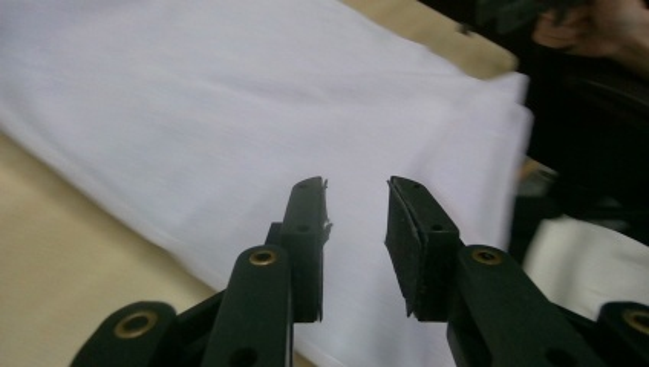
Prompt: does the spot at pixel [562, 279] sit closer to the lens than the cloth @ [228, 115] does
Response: No.

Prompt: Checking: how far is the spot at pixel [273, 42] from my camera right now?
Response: 30.0 centimetres.

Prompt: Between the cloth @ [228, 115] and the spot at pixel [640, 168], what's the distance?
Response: 50.8 centimetres.

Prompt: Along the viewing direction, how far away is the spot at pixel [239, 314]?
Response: 5.5 centimetres.

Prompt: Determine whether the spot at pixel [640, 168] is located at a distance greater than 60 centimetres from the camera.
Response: No.

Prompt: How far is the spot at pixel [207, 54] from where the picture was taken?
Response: 25.8 centimetres.

